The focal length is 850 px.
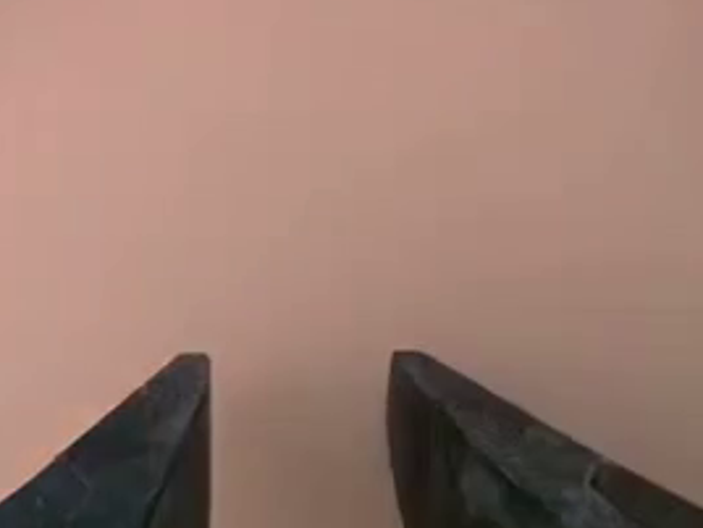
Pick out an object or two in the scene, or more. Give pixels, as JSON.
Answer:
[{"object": "salmon pink plate", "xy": [436, 90]}]

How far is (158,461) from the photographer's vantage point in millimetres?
73

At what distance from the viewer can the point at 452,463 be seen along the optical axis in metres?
0.09

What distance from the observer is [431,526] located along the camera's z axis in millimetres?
94

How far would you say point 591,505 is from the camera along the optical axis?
0.225ft

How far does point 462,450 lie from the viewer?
0.272 ft
